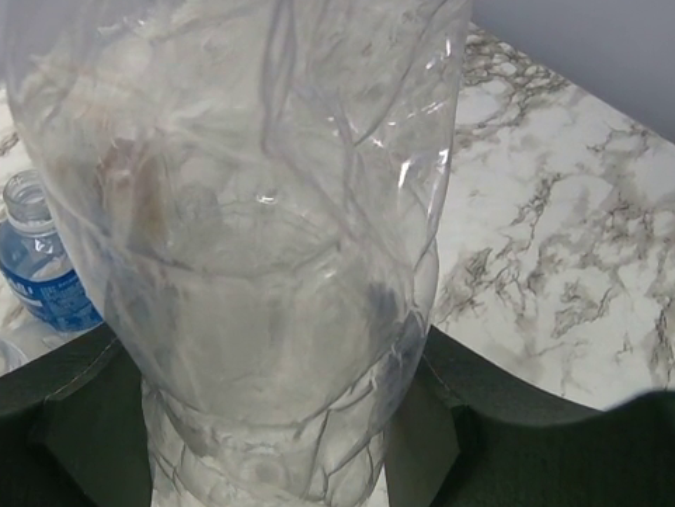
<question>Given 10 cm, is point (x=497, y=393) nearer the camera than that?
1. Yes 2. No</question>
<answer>1. Yes</answer>
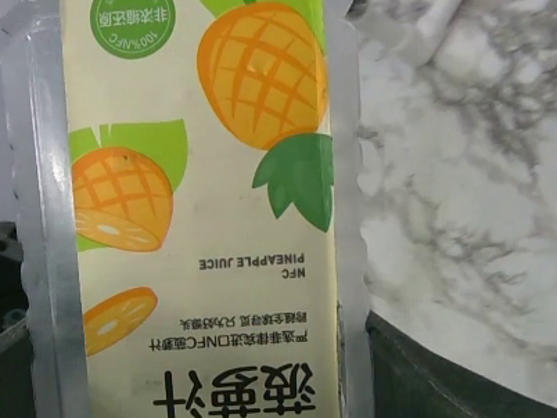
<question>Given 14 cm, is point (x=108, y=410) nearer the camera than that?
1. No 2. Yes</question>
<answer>2. Yes</answer>
